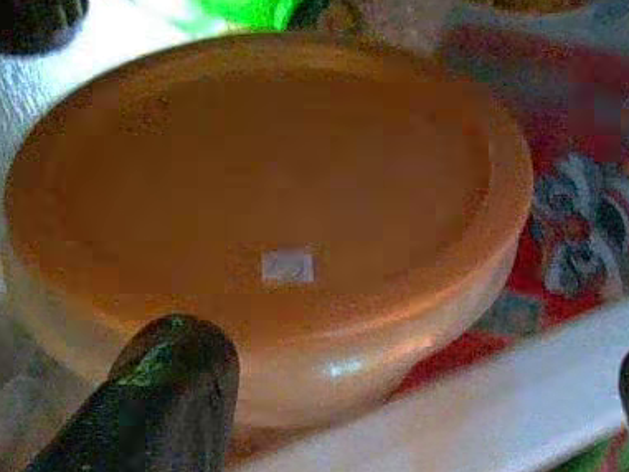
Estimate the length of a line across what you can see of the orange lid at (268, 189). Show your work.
Physical span: about 12.9 cm
Opposite edges: (7, 189), (530, 189)
Apparent span = 530 - 7 = 523 px
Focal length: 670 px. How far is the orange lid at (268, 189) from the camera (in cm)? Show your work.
Distance from the camera = focal length * physical span / apparent span = 670 * 12.9 / 523 = 16.5 cm
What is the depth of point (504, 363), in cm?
18.7
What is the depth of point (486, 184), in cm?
17.8
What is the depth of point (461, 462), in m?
0.167
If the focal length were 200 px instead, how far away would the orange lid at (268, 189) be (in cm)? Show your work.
Distance from the camera = focal length * physical span / apparent span = 200 * 12.9 / 523 = 4.9 cm
